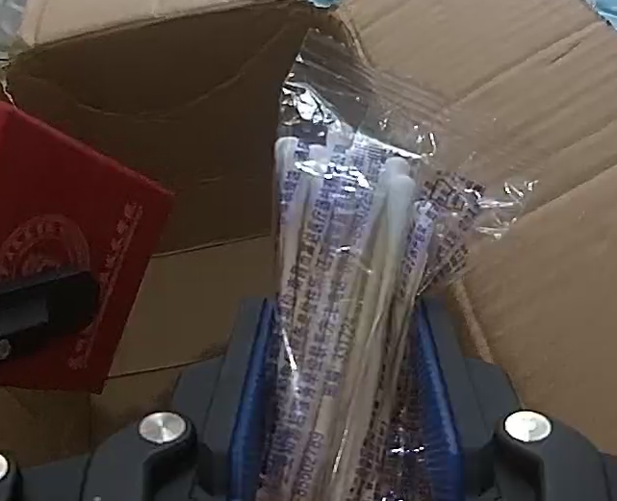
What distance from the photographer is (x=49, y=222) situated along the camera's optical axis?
136mm

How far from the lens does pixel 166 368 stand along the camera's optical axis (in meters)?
0.313

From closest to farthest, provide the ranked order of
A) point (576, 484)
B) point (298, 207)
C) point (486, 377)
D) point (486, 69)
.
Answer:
point (576, 484) < point (486, 377) < point (298, 207) < point (486, 69)

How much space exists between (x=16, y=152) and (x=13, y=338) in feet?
0.139

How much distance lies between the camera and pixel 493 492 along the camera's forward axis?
2.81 inches

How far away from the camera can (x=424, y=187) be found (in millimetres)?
126

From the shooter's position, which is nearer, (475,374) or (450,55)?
(475,374)

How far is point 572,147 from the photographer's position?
147mm

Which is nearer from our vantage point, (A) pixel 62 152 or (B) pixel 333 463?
(B) pixel 333 463

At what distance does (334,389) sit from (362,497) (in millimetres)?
22

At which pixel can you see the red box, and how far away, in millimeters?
[23, 242], 132 millimeters

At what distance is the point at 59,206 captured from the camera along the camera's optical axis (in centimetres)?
13.7

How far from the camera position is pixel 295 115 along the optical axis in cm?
12.6

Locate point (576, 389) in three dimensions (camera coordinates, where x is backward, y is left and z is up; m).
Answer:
(-0.121, -0.059, -0.033)

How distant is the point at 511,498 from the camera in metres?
0.070

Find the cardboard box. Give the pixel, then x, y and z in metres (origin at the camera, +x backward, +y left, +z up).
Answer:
[196, 88], at (-0.274, 0.054, 0.077)

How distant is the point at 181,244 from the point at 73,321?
21.1 centimetres

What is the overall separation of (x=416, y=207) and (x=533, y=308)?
45mm

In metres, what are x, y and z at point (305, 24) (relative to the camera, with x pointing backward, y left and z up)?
(-0.257, 0.002, 0.103)
